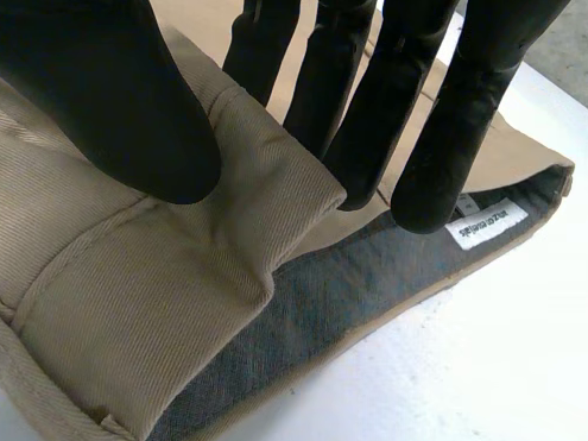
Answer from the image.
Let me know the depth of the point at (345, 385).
The estimated depth of the point at (345, 385) from the camera is 0.153 m.
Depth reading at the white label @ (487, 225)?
The white label @ (487, 225) sits 0.252 m from the camera.
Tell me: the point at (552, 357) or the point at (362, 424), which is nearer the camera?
Comparing how far the point at (552, 357) and the point at (362, 424) are from the camera, the nearer is the point at (362, 424).
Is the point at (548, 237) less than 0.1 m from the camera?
nope
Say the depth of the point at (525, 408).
The z-distance from the camera to the point at (525, 408) is 0.188 m.
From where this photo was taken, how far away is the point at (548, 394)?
In this image, the depth of the point at (548, 394) is roughly 0.199 m.
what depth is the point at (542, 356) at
By my estimate, the point at (542, 356) is 0.213 m from the camera.
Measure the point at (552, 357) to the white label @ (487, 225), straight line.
The real-world distance between the point at (552, 357) and the white label @ (487, 225) is approximately 0.071 m.
